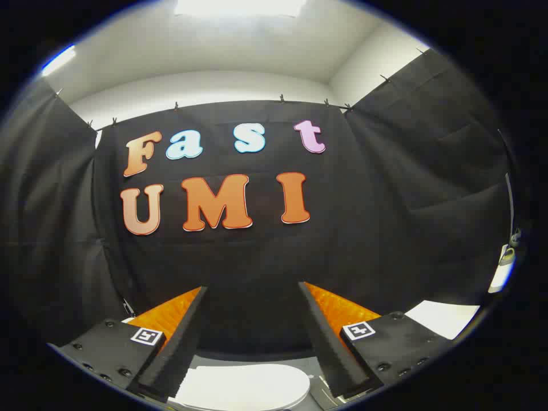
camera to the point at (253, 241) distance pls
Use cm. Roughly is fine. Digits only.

98

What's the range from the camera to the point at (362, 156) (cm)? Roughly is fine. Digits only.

126

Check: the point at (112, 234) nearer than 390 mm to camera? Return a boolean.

False

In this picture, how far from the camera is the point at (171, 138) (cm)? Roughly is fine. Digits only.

108

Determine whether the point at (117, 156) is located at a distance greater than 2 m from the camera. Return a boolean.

False

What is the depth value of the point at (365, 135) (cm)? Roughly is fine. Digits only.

129

